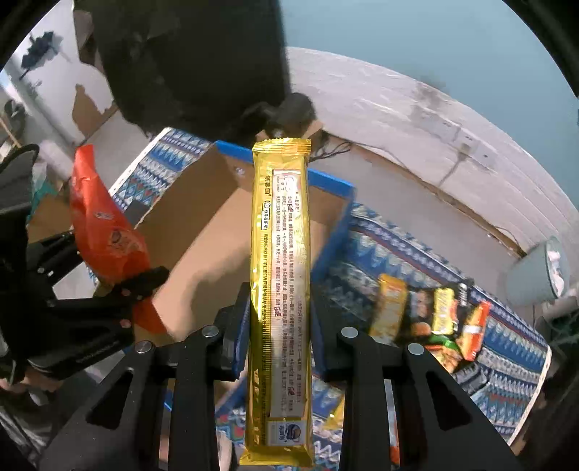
Input: If I'm looking through this camera, how far away is the spot at pixel (155, 97)? (Unit: inches)
Output: 18.7 inches
Input: 5 inches: is the spot at pixel (275, 398) farther than that from the camera?
Output: no
Input: So which is further, the spot at pixel (274, 89) or the spot at pixel (317, 418)?
Output: the spot at pixel (274, 89)
Input: Depth estimate for the spot at pixel (336, 347), please. (Unit: inches)
Output: 2.8 inches
Input: I need the actual distance from the spot at pixel (317, 418) to the spot at pixel (336, 347), not the on-screen one. (Unit: inches)
Output: 10.2 inches
